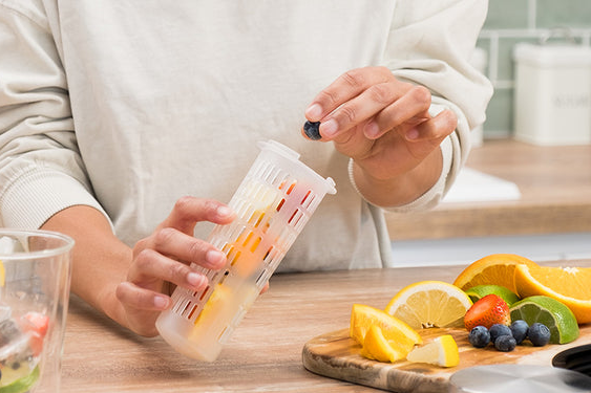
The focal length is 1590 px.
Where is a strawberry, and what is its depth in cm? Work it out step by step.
Pixel: (487, 312)
Endpoints: (463, 319), (508, 307)
Size in the image = sqrt((508 - 463)^2 + (319 - 307)^2) = 47 px
Real size: about 3.2 cm
Distance from the camera = focal length * real size / size in the image = 1590 * 3.2 / 47 = 108.3 cm
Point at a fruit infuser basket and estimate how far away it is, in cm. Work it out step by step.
Pixel: (245, 249)
Endpoints: (182, 352), (299, 161)
Size in the image = sqrt((299 - 182)^2 + (352 - 161)^2) = 224 px
Real size: about 14.5 cm
Distance from the camera = focal length * real size / size in the image = 1590 * 14.5 / 224 = 102.9 cm
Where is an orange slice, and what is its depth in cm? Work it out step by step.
Pixel: (491, 271)
Endpoints: (452, 282), (533, 262)
Size in the image = sqrt((533 - 452)^2 + (282 - 262)^2) = 83 px
Real size: about 6.3 cm
Distance from the camera = focal length * real size / size in the image = 1590 * 6.3 / 83 = 120.7 cm
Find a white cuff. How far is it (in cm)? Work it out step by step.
Pixel: (425, 196)
Endpoints: (363, 198), (448, 174)
Size in the image = sqrt((448 - 363)^2 + (198 - 174)^2) = 88 px
Real size: about 7.9 cm
Distance from the camera = focal length * real size / size in the image = 1590 * 7.9 / 88 = 142.7 cm
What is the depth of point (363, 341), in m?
1.07
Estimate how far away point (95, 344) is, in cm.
113.8
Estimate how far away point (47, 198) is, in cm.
130.4
